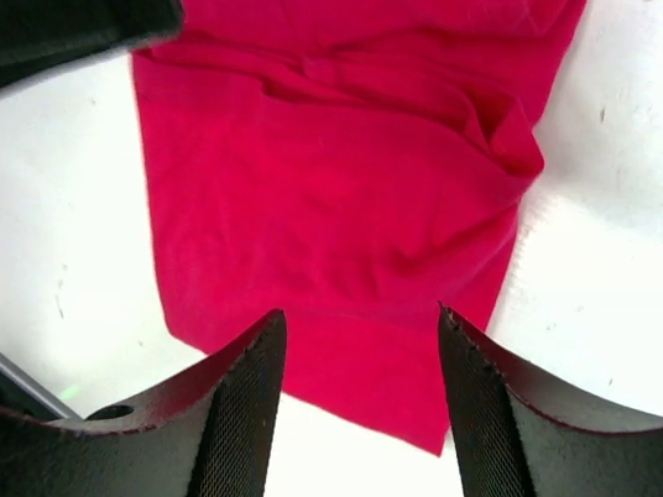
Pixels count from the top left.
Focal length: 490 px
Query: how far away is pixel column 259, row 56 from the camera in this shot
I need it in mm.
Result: 228 mm.
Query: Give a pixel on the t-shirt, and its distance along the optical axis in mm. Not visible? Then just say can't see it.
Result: column 333, row 192, 247 mm
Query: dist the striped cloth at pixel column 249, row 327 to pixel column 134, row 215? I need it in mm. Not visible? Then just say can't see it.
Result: can't see it
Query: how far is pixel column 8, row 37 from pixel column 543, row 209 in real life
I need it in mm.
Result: 203 mm.
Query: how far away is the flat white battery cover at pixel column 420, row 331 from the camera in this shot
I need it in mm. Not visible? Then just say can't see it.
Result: can't see it
